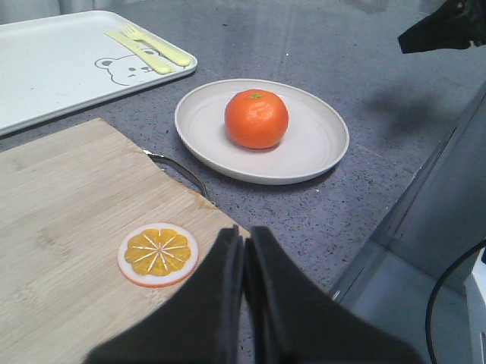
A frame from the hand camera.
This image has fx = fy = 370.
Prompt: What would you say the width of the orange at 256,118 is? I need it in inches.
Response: 2.7 inches or so.

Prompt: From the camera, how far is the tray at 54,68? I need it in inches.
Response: Maybe 19.9 inches.

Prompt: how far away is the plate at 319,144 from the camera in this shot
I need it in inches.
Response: The camera is 17.3 inches from the plate at 319,144.

